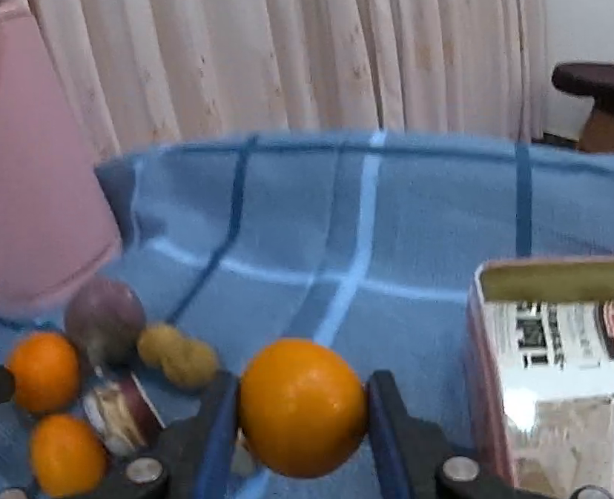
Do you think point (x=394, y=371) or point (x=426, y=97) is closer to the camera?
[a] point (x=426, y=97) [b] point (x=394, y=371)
[b] point (x=394, y=371)
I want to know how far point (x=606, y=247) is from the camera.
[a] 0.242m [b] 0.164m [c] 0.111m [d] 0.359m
[a] 0.242m
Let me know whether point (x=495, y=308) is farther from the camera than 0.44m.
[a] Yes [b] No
[b] No
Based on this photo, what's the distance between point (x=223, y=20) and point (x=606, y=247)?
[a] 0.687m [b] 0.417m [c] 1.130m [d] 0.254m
[c] 1.130m
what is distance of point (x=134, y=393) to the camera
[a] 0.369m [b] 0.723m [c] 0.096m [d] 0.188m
[d] 0.188m
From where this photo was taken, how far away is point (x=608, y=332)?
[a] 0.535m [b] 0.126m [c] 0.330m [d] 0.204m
[d] 0.204m
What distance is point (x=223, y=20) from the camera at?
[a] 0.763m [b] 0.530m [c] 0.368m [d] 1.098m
[d] 1.098m
